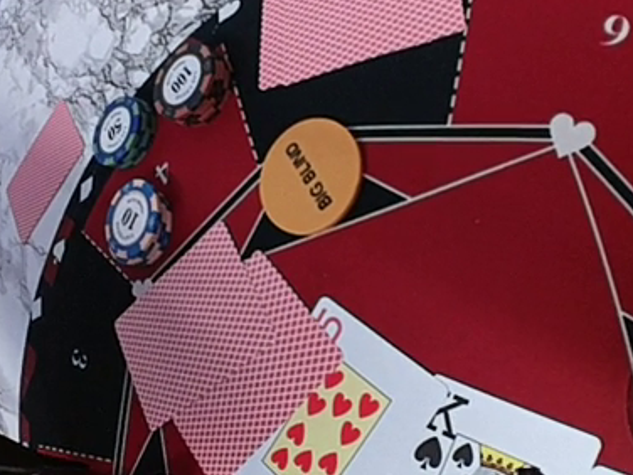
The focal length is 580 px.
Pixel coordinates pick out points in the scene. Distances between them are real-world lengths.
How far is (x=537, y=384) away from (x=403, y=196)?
8.4 cm

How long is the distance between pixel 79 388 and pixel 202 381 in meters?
0.10

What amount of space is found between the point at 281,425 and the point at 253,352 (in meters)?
0.03

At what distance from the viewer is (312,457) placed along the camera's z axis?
8.40 inches

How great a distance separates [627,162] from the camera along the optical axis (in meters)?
0.17

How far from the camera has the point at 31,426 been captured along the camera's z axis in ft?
1.05

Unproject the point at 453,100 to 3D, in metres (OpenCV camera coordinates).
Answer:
(0.052, -0.051, 0.210)

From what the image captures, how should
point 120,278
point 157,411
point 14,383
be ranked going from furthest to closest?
point 14,383 → point 120,278 → point 157,411

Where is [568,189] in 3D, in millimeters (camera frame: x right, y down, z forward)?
(84, -15, 181)

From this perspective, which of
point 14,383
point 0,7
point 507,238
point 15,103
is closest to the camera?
point 507,238

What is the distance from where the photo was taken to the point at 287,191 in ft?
0.79

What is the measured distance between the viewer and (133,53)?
1.099 feet

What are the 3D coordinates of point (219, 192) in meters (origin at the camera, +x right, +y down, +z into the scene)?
(-0.045, -0.021, 0.266)

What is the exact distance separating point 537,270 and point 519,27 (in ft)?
0.30

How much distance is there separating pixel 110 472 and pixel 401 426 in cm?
16.7

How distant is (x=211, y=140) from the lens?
0.28 meters

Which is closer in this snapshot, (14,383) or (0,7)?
(14,383)

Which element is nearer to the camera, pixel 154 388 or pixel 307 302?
pixel 307 302

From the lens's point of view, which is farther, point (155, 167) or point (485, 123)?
point (155, 167)

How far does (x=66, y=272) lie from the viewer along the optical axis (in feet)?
1.07

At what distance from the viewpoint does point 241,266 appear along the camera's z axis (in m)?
0.25

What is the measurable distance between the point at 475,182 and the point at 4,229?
34.2 centimetres

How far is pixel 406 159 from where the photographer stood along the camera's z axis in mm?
217
